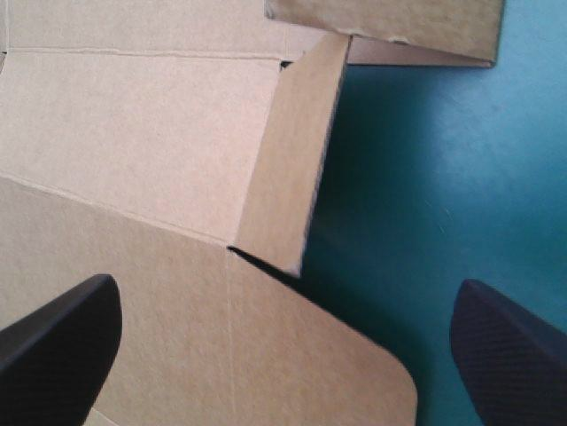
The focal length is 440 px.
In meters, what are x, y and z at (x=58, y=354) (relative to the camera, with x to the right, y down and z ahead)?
(-0.046, 0.034, 0.091)

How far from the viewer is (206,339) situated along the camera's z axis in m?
0.248

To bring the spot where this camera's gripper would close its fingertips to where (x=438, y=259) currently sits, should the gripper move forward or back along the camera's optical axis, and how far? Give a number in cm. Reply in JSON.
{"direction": "forward", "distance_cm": 7.3}

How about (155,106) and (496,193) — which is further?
(155,106)

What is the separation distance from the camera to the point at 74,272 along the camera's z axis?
0.310m

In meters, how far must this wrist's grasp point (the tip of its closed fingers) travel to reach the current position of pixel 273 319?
0.100

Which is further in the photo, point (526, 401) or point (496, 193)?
point (496, 193)

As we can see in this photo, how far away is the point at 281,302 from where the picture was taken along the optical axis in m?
0.211

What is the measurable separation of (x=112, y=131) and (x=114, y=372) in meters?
0.169

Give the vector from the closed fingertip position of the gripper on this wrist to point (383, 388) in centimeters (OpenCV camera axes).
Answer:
(4.3, 5.5, 7.3)

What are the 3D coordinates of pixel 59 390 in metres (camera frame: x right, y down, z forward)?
(-0.047, 0.042, 0.093)

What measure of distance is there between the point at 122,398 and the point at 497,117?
0.301 meters

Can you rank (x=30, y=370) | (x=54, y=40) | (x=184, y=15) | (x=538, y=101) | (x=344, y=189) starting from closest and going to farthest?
(x=30, y=370) → (x=538, y=101) → (x=344, y=189) → (x=184, y=15) → (x=54, y=40)

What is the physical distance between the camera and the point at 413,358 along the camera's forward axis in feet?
0.672

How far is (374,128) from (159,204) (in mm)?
130

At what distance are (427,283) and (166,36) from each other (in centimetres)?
20.8

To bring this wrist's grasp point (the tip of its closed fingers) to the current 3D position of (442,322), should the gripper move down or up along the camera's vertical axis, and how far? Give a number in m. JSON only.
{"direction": "down", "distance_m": 0.026}

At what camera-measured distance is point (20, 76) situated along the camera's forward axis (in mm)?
356

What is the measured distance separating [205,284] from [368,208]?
97 millimetres

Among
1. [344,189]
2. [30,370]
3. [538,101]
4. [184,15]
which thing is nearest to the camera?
[30,370]

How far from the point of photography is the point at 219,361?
0.811 ft

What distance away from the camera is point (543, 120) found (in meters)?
0.171

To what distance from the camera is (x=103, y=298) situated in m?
0.110

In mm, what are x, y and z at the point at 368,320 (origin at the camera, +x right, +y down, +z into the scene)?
(42, 63, 216)

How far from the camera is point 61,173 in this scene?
0.310 metres

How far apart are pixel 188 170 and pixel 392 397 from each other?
155mm
